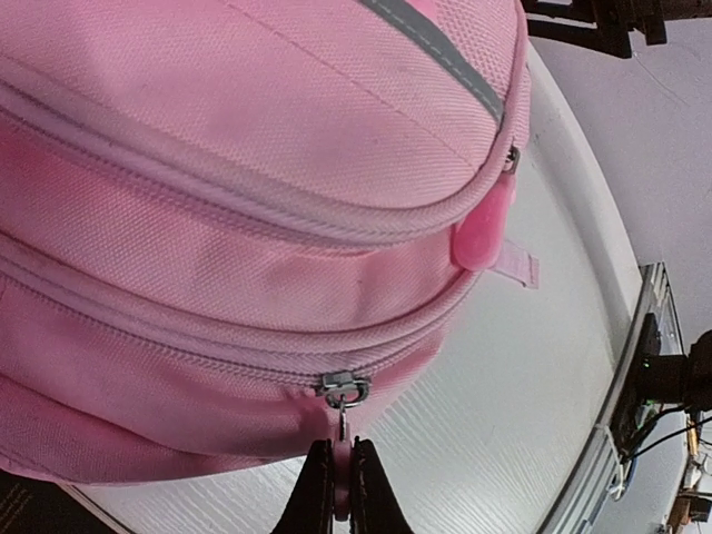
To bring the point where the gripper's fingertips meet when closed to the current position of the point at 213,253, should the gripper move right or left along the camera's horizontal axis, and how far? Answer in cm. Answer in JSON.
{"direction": "left", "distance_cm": 2.7}

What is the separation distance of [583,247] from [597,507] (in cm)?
29.9

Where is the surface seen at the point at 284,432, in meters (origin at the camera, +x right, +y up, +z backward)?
(-0.016, -0.043, -0.088)

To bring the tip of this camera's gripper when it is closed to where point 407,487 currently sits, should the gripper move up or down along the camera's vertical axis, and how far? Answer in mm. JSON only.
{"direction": "down", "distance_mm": 89}

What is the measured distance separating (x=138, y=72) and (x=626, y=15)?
0.759ft

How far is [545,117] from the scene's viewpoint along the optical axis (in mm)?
358

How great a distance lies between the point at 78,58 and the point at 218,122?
0.031 metres

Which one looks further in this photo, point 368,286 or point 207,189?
point 368,286

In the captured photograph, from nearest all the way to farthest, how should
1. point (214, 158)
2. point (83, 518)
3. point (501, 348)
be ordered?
point (214, 158)
point (83, 518)
point (501, 348)

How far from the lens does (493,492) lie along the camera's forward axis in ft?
0.783

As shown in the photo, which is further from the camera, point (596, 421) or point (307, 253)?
point (596, 421)

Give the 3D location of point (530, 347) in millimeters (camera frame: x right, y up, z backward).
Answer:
(149, -71, -278)

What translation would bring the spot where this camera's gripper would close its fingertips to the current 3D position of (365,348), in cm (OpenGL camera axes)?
(0.4, 3.1, 0.6)

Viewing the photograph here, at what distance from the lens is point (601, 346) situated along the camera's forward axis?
347mm

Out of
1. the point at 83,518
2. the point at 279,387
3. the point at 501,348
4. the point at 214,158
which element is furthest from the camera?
the point at 501,348

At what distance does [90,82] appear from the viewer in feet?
0.170

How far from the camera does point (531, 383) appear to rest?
10.77 inches

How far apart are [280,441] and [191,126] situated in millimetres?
76

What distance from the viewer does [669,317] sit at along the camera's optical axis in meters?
0.463

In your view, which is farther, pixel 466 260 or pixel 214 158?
pixel 466 260

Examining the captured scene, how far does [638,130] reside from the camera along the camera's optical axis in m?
0.368

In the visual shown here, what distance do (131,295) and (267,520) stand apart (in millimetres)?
156

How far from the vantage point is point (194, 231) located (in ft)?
0.228

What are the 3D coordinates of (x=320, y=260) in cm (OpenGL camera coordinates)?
(-0.5, 0.0, -8.1)

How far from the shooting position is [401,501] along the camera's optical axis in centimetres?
20.0

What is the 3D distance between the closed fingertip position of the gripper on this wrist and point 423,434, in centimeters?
14.1

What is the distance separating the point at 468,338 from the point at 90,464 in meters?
0.226
